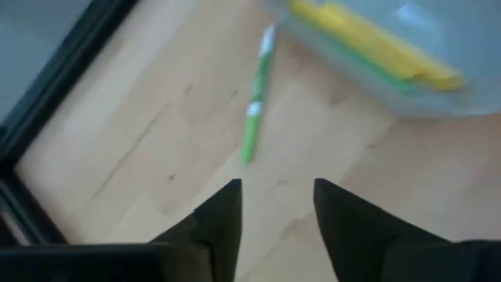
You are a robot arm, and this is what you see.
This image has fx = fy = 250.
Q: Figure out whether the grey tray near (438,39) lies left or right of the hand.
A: The answer is right.
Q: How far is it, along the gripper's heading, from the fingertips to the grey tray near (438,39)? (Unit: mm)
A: 145 mm more.
